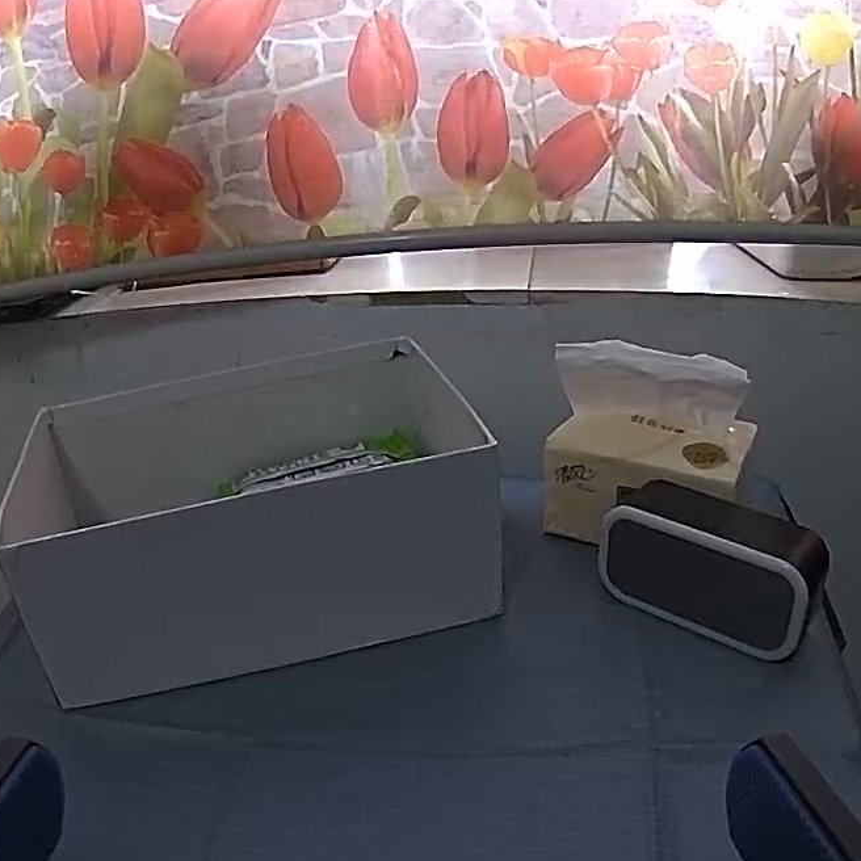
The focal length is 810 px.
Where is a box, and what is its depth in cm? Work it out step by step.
Pixel: (148, 580)
Endpoints: (3, 570), (498, 468)
Size in pixels = sqrt((498 - 3)**2 + (570 - 468)**2) = 505 px
Physical size ~ 28.1 cm
Depth = focal length * physical size / size in pixels = 810 * 28.1 / 505 = 45.1 cm
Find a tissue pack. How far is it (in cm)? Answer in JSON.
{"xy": [651, 415], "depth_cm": 52.0}
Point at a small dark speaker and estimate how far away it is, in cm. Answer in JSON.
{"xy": [731, 575], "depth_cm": 42.8}
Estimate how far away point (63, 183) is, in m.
0.654
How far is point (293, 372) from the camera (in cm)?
60.4
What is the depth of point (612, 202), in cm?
61.7
